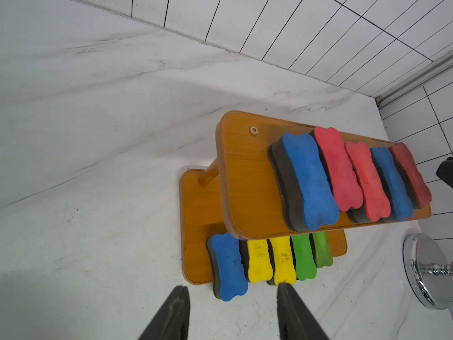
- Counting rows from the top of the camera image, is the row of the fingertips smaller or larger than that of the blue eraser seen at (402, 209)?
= larger
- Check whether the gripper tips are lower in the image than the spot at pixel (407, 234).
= yes
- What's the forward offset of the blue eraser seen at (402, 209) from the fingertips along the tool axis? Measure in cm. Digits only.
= 10.4
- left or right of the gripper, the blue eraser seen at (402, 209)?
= right
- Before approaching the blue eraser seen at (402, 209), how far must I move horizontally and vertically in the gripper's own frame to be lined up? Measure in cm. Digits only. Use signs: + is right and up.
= 17.1, -3.1
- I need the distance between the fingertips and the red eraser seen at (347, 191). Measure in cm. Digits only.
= 13.1
